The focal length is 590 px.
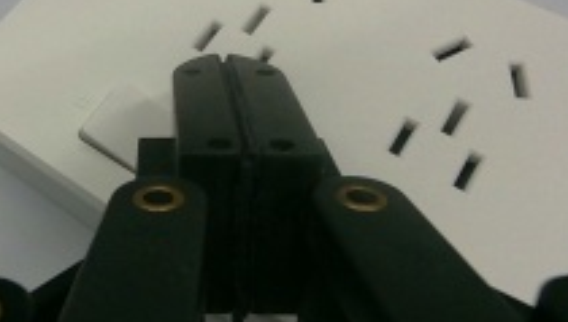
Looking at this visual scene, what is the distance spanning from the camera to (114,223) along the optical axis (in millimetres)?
70

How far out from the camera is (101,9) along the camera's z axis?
129 millimetres

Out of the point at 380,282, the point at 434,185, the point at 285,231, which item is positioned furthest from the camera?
the point at 434,185

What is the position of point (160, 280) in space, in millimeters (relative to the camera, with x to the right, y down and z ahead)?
(-13, 13, 62)

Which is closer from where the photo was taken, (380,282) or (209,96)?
(380,282)

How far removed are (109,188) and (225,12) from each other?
0.158ft

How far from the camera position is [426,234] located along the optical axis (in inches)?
2.95

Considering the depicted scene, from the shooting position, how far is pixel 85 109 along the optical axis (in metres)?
0.118

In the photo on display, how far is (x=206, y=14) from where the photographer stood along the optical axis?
0.130 meters

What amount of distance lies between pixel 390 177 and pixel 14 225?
0.085 meters

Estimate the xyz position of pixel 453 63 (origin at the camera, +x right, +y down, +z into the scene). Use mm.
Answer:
(34, -20, 127)

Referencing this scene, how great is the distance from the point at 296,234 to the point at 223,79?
0.108 feet

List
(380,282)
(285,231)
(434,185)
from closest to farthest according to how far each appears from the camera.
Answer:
1. (380,282)
2. (285,231)
3. (434,185)

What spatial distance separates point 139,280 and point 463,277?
3.5 centimetres

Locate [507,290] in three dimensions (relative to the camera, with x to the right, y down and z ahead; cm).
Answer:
(3.7, 2.2, 10.7)

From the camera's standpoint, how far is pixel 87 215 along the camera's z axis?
121 millimetres

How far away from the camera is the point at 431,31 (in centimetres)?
13.1

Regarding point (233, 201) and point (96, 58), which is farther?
point (96, 58)

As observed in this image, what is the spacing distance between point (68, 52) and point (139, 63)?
0.054 feet

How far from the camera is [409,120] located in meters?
0.121

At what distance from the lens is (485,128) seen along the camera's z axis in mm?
121

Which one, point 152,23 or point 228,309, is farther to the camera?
point 152,23

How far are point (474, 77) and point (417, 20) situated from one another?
0.69 inches
